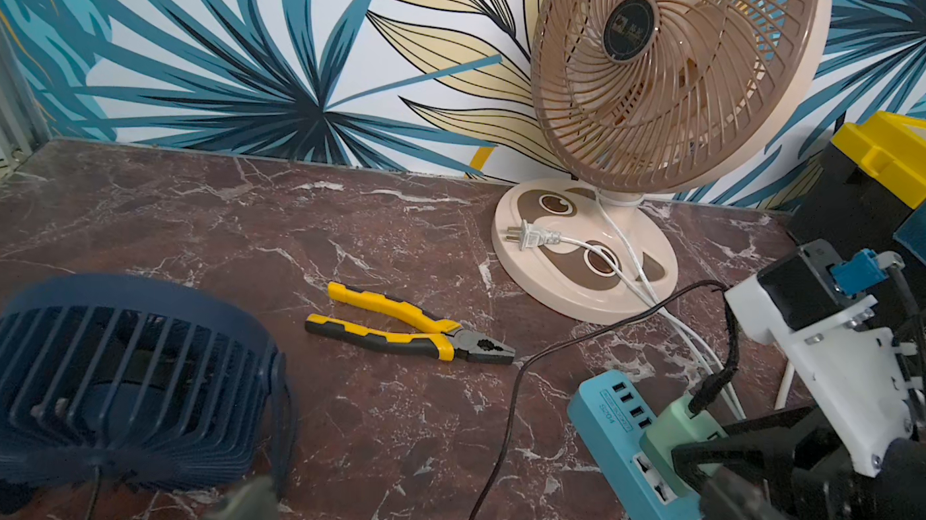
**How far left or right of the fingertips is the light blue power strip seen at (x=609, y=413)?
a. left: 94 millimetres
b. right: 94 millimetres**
b.

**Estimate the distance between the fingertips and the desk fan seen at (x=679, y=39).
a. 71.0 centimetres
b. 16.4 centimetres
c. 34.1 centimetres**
c.

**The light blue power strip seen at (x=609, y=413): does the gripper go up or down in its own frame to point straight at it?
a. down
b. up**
a.

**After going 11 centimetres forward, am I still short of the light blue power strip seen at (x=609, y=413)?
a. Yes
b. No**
a.

